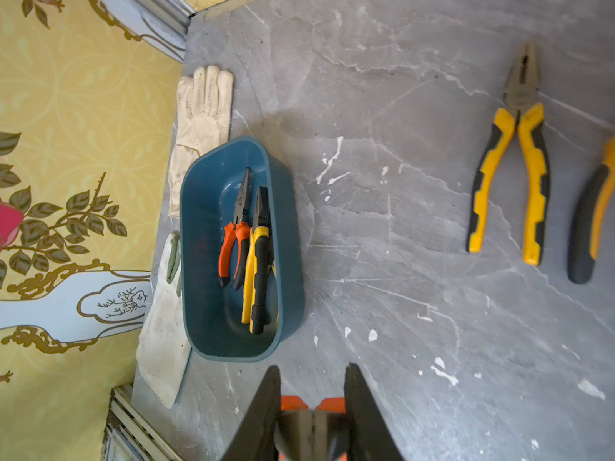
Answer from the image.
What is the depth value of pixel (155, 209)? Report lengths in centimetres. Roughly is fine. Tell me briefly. 54 centimeters, roughly.
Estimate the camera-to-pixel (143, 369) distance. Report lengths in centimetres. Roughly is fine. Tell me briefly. Looks like 47 centimeters.
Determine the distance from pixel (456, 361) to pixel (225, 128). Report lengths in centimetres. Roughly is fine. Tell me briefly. Best guess: 42 centimeters.
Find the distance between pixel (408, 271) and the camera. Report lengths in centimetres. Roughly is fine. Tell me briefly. 27 centimeters or so.
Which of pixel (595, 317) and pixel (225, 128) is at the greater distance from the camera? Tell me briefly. Pixel (225, 128) sits farther back.
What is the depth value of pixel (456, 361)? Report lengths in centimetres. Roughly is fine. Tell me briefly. Close to 24 centimeters.
